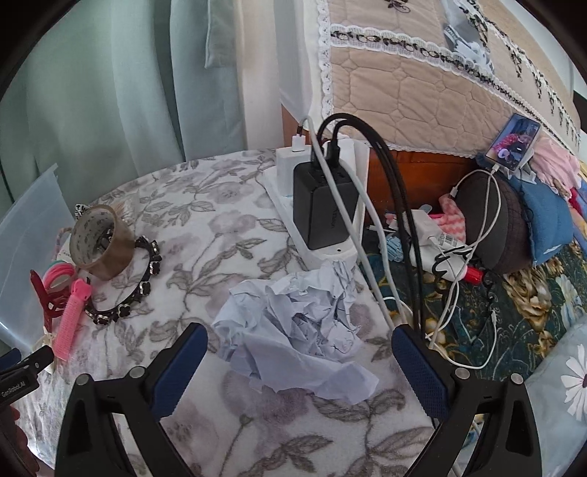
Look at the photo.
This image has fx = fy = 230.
Prompt: Estimate depth: the spot at [255, 264].
Response: It's about 0.222 meters away.

Prompt: Tell me the distance from the viewpoint to the spot at [276, 420].
Response: It's 0.126 meters away.

Prompt: I want to know how far the spot at [302, 313] is from the camera.
Response: Depth: 0.116 meters.

Prompt: Which one is more distant from the lens: the spot at [403, 197] or the spot at [438, 254]?
Response: Farther: the spot at [438, 254]

Prompt: Check whether the distance from the camera to the spot at [343, 415] is below 0.18 meters. Reply YES or NO.
Response: YES

